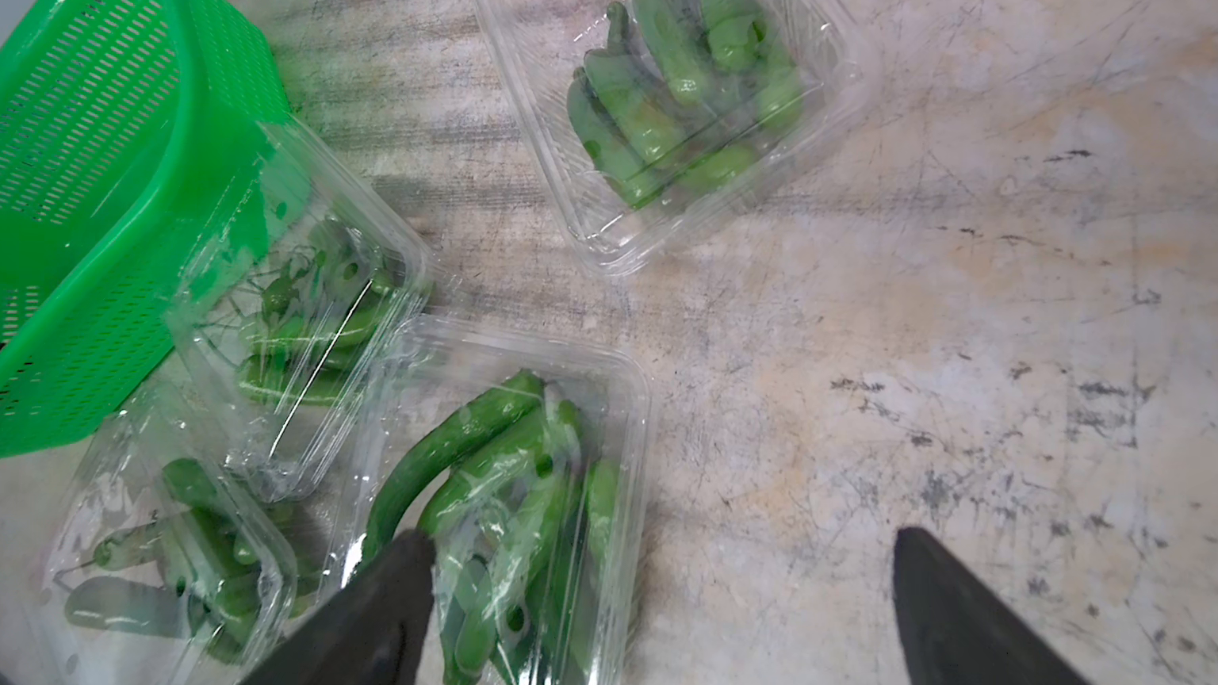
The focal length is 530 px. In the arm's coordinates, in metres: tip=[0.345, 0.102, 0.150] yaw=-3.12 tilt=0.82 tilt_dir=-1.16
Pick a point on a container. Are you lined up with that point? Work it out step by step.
Container: at (755, 75)
Where the gripper would land if lowered straight down: (792, 490)
Gap right in the picture ~ 0.001 m
Gap up in the picture ~ 0.159 m
Picture right, in the arm's axes = (cos(yaw), sin(yaw)) = (cos(-3.12), sin(-3.12)) = (-1.000, -0.022)
Picture up, in the arm's axes = (-sin(yaw), cos(yaw)) = (0.022, -1.000)
Move = gap right * picture right + gap up * picture up = 0.001 * (-1.000, -0.022) + 0.159 * (0.022, -1.000) = (0.002, -0.159) m
New position = tip + move = (0.345, 0.102) + (0.002, -0.159) = (0.347, -0.057) m
Length of the move = sqrt(0.002**2 + (-0.159)**2) = 0.159 m
Lined up (within 0.02 m)? 0.159 >= 0.02, so no
